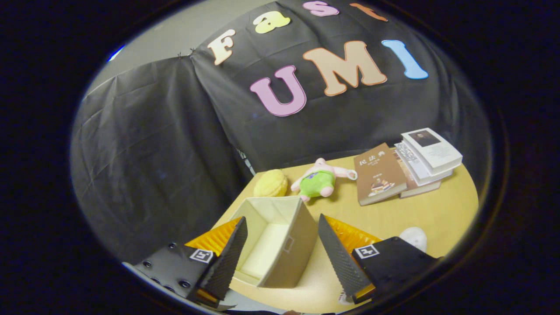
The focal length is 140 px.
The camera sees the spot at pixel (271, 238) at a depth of 0.430 m.
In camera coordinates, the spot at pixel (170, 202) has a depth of 0.554 m.
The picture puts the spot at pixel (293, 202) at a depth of 0.343 m.
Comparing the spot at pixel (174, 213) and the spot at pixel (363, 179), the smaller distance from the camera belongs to the spot at pixel (363, 179).
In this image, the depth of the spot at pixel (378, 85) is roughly 0.486 m.
